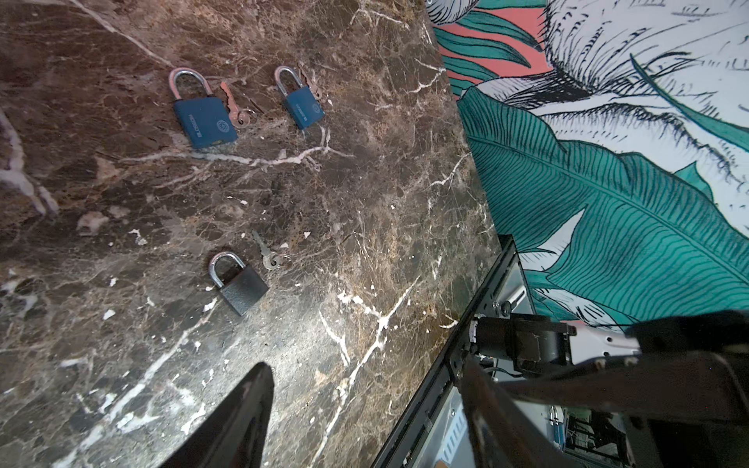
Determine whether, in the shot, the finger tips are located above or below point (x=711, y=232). below
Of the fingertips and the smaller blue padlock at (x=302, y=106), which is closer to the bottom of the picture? the fingertips
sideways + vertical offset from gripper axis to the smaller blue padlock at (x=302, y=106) left: 2.6 in, up: 2.7 in
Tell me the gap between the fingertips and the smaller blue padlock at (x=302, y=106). around 10.6 in
